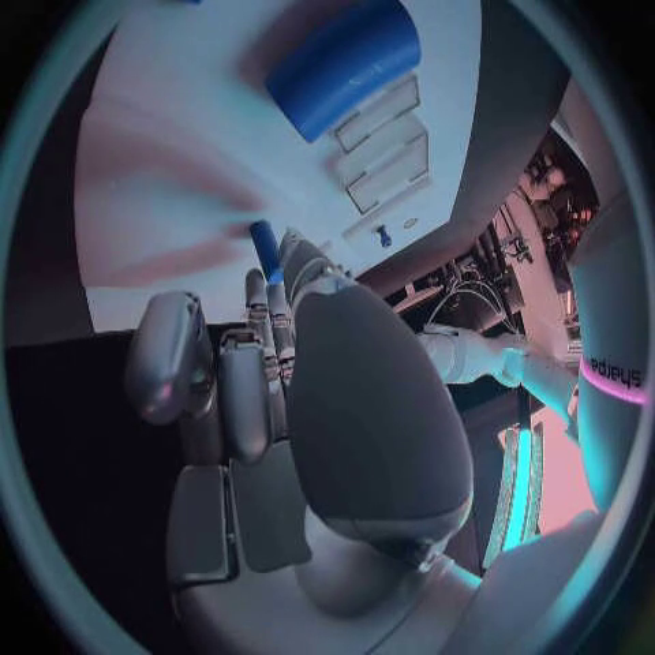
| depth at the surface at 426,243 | 34.7 cm |
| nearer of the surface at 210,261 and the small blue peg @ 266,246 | The small blue peg @ 266,246 |
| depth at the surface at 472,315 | 134.4 cm |
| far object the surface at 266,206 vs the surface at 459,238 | The surface at 459,238 |
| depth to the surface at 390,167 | 11.3 cm |
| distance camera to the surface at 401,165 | 11.3 cm |
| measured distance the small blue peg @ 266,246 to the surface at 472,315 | 184.7 cm |
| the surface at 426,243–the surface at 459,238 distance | 16.4 cm |
